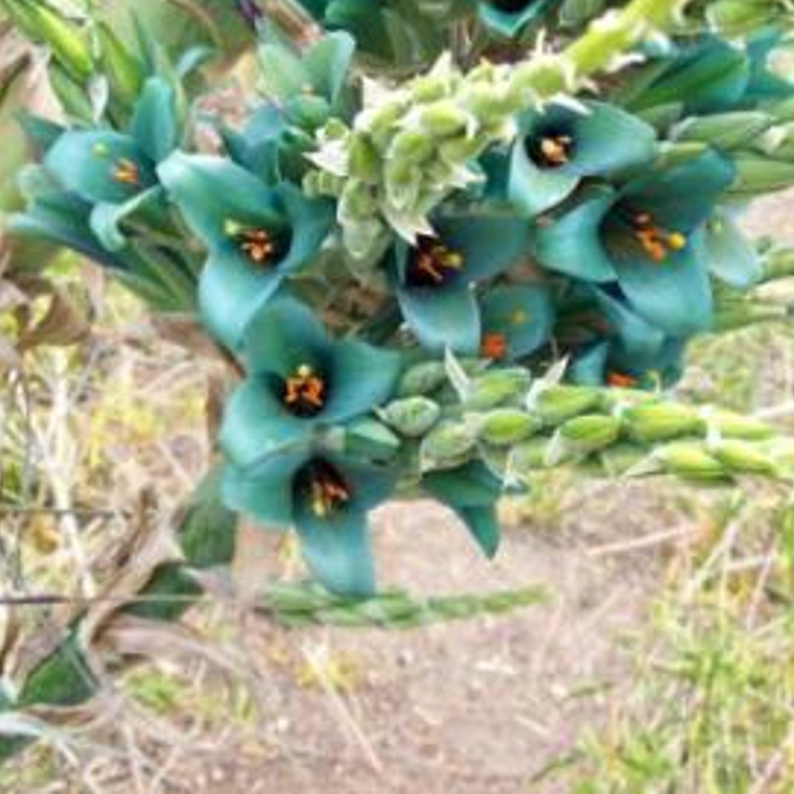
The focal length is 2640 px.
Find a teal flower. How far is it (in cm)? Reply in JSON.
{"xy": [646, 241], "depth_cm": 63.2}
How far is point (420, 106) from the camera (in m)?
0.536
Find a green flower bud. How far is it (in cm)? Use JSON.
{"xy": [660, 423], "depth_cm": 56.4}
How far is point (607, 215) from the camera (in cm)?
63.8
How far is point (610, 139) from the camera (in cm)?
60.8
